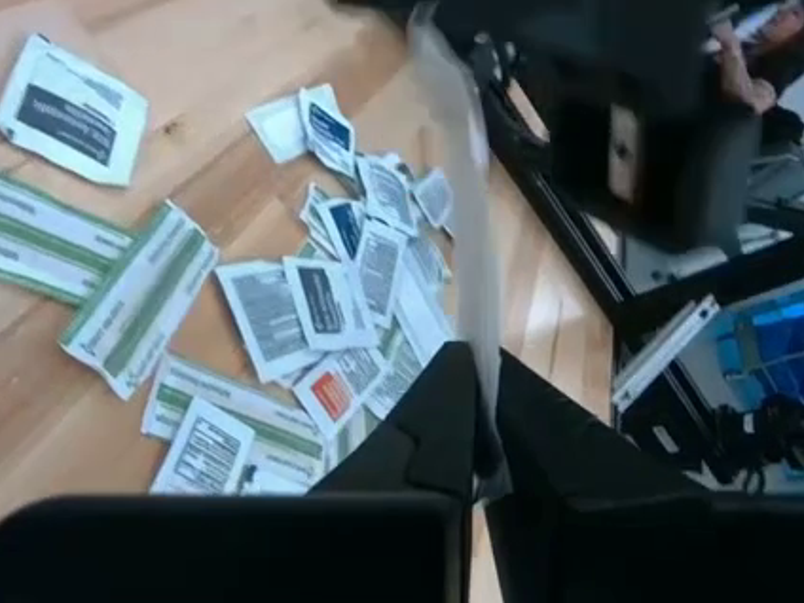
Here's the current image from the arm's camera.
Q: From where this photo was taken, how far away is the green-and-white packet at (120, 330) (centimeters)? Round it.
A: Approx. 23 centimeters.
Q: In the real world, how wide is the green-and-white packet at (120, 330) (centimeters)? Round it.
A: Approx. 3 centimeters.
